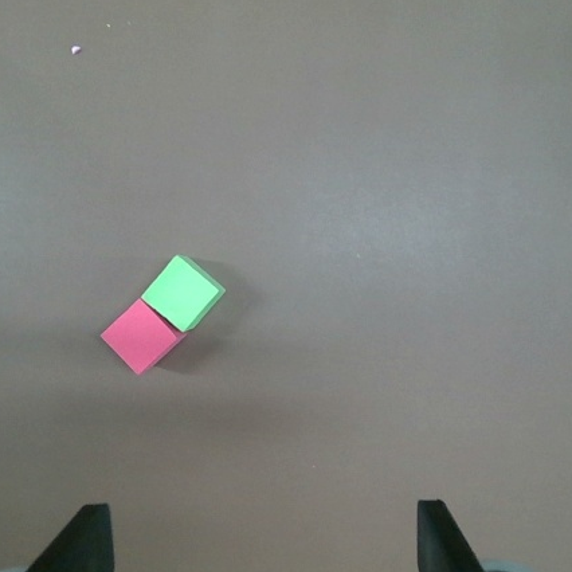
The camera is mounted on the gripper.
To grasp the green cube seen at (184, 293), what opening width is needed? Round it. Don't use digits.
=> Six centimetres.
width of the pink block seen at (140, 336)? Round it. Don't use digits.
=> Six centimetres.
What's the length of the vector from the pink block seen at (140, 336) to the green cube seen at (184, 293)? Round it. Don't use digits.
=> Seven centimetres.
